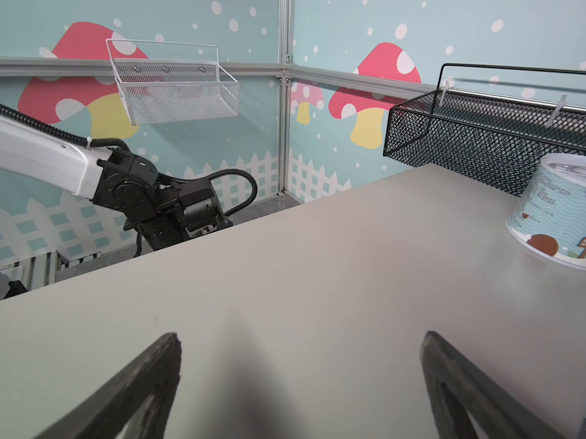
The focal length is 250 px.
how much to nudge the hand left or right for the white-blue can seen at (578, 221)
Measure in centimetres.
Right 20.7 centimetres
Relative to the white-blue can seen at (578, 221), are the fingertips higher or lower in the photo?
Lower
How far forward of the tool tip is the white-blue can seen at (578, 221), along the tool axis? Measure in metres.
Approx. 0.094 metres
